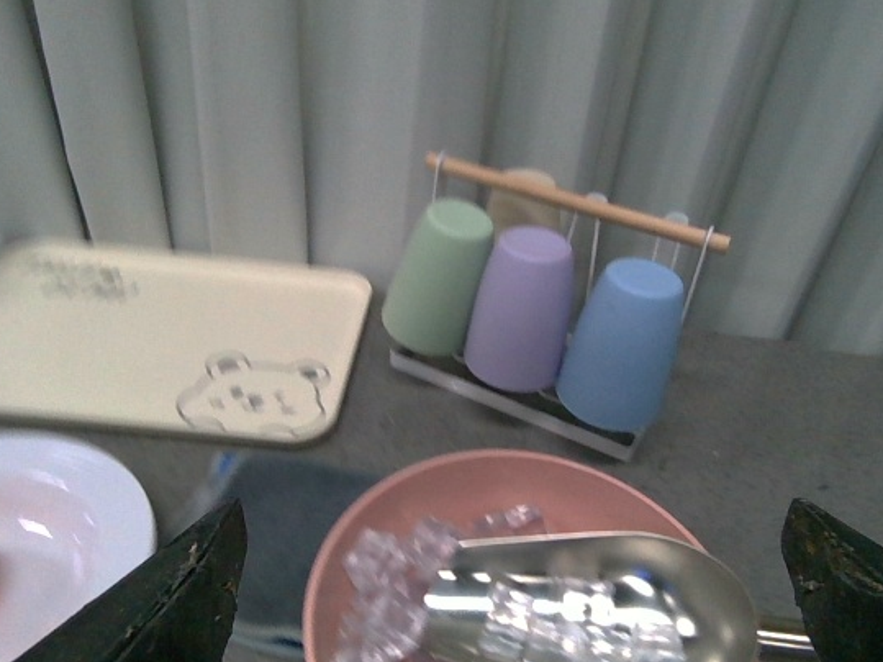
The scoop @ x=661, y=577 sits 24 cm from the gripper's fingertips.
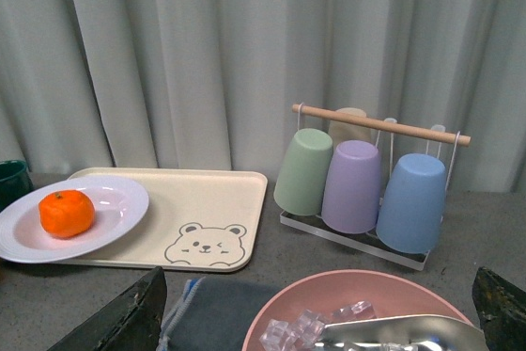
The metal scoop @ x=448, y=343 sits 25 cm from the gripper's fingertips.
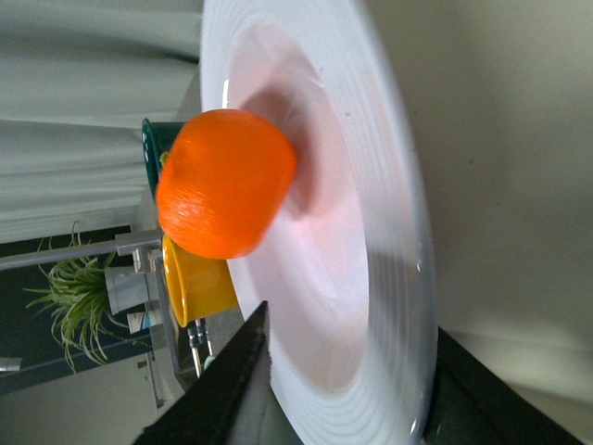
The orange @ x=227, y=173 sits 8 cm from the gripper's fingertips.
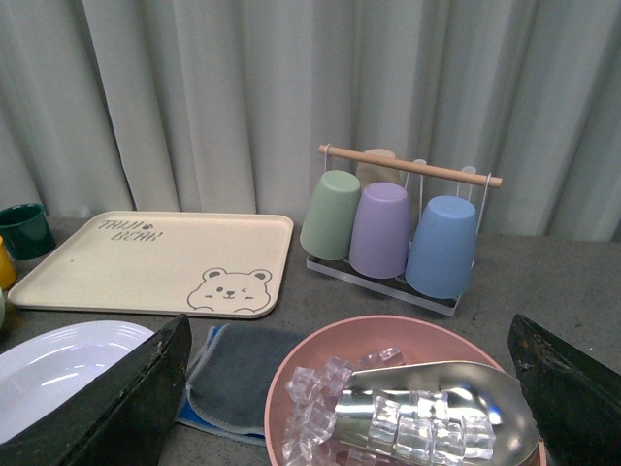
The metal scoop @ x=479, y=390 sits 25 cm from the gripper's fingertips.
